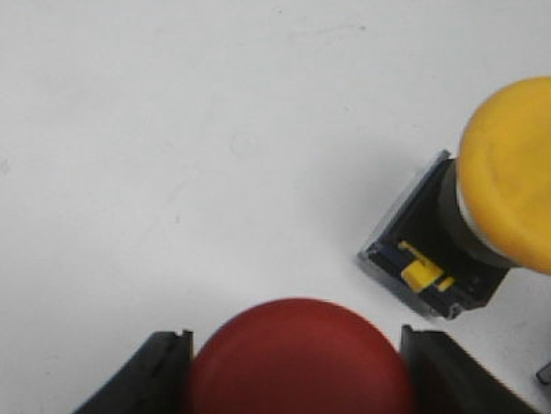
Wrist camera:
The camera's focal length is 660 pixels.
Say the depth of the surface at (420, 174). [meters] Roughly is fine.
Approx. 0.20 meters
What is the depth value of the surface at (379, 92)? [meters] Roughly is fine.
Approx. 0.20 meters
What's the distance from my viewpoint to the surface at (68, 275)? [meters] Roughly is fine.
Approx. 0.18 meters
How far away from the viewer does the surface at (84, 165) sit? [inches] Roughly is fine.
Approx. 7 inches
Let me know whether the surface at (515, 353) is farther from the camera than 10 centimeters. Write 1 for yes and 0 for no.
1
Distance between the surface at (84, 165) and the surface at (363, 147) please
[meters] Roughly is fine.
Approx. 0.08 meters
